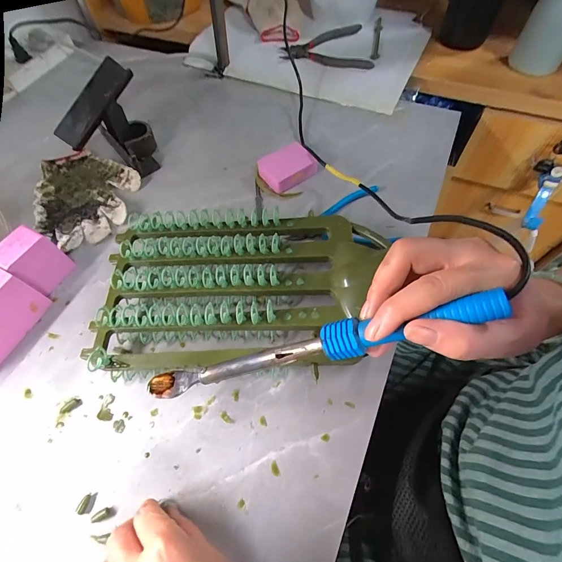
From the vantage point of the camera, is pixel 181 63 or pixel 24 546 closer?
pixel 24 546

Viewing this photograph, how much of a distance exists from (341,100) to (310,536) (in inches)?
24.99

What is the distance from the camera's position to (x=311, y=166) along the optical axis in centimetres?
47.9

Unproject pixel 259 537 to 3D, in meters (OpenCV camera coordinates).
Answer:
(-0.019, 0.223, 0.286)

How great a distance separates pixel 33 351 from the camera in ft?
1.259

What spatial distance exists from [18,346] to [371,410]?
1.337 feet

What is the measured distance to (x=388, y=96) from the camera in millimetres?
721

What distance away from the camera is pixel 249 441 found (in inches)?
12.69

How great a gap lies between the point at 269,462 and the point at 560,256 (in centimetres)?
85.3

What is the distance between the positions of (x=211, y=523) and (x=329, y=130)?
0.551 meters

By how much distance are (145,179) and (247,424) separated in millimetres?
401

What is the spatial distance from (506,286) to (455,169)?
0.570m

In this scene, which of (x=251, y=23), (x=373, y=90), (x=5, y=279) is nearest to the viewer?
(x=5, y=279)

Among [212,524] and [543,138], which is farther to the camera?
[543,138]

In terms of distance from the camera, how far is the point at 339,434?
32.1cm

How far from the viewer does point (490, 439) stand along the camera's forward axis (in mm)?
302

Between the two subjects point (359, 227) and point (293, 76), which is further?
point (293, 76)

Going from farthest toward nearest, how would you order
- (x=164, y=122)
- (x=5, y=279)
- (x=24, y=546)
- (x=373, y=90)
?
(x=373, y=90) > (x=164, y=122) > (x=5, y=279) > (x=24, y=546)

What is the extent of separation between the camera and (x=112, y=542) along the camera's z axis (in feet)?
0.790

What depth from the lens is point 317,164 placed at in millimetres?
480

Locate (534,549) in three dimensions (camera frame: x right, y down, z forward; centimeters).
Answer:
(18.2, 19.3, 23.8)

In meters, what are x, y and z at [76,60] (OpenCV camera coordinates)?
(-0.460, -0.495, 0.742)

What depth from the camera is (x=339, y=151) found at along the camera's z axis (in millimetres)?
521
